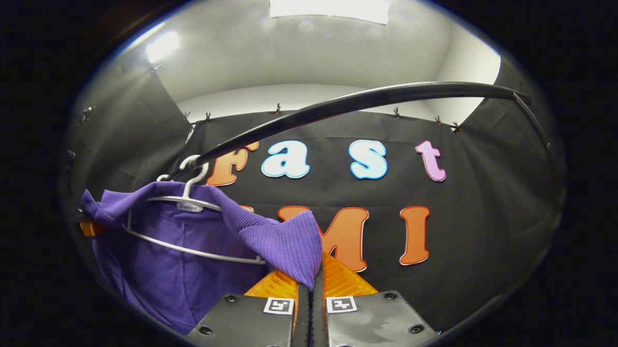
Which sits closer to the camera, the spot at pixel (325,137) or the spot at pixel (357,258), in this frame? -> The spot at pixel (357,258)
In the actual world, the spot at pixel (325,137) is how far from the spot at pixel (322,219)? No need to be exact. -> About 19 inches
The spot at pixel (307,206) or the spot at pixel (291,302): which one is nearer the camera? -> The spot at pixel (291,302)
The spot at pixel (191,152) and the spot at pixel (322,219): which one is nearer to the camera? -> The spot at pixel (322,219)
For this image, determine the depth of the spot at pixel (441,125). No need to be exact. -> About 36 inches
